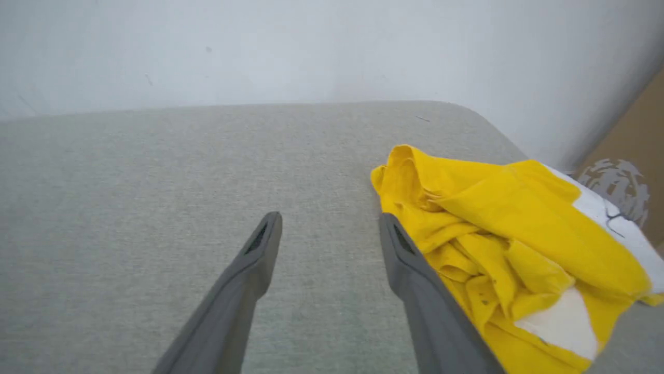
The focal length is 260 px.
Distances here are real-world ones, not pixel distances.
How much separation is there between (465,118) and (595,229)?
241 millimetres

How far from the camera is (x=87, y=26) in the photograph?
15.50 inches

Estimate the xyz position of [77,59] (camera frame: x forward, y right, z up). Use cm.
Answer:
(42.7, -45.3, 26.1)

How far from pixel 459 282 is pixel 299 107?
29.4 centimetres

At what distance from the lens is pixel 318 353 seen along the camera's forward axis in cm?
14.0

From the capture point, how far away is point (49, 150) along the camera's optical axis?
0.257 meters

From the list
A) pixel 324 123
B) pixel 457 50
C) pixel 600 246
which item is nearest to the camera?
pixel 600 246

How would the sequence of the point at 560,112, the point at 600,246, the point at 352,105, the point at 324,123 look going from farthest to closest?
the point at 560,112 → the point at 352,105 → the point at 324,123 → the point at 600,246

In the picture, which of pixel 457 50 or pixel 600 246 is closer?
pixel 600 246

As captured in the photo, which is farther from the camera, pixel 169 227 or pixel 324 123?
pixel 324 123

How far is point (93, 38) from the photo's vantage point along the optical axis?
0.407 m

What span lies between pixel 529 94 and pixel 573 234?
0.498 meters

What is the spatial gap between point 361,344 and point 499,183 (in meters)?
0.139

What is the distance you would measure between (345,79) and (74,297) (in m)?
0.482

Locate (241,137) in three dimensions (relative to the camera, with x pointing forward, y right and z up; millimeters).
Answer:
(280, -100, 76)

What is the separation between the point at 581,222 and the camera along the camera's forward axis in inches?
6.91

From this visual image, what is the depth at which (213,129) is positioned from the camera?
0.294 metres

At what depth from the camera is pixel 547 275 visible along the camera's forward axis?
14.0cm

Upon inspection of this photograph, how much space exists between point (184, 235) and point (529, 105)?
0.670m

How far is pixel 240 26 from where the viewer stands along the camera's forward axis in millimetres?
414

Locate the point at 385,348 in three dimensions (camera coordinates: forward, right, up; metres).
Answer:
(0.144, 0.030, -0.080)

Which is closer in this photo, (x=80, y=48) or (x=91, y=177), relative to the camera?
(x=91, y=177)

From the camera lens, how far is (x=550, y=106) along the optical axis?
533 mm
